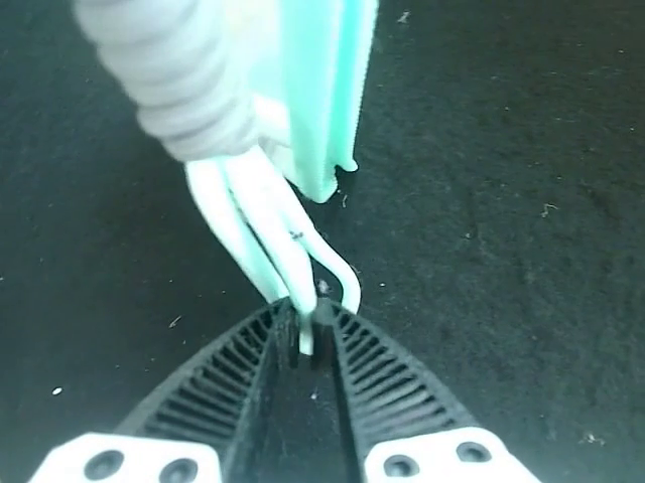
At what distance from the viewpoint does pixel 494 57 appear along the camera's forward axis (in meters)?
0.26

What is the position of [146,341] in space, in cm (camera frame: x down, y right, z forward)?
(4.6, -8.6, 21.0)

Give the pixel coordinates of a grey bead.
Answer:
[185,90]

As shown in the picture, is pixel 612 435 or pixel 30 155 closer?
pixel 612 435

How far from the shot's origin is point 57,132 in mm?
266

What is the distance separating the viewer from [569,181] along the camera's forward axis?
226 mm

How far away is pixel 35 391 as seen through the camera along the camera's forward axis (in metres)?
0.20

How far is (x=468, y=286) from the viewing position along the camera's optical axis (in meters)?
0.21

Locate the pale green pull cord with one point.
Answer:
(257,231)

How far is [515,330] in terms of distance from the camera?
0.650 feet

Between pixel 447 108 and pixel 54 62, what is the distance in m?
0.25

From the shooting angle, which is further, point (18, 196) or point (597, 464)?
point (18, 196)

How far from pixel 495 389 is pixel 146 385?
0.15 m

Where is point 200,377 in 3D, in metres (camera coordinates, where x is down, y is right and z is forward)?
(0.030, -0.029, 0.099)

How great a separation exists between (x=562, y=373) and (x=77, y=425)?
0.682ft

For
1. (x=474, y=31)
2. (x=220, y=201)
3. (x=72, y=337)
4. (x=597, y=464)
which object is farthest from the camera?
(x=474, y=31)

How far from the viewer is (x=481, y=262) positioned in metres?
0.21

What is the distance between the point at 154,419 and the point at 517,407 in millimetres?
150

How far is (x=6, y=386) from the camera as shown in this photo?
0.21 m
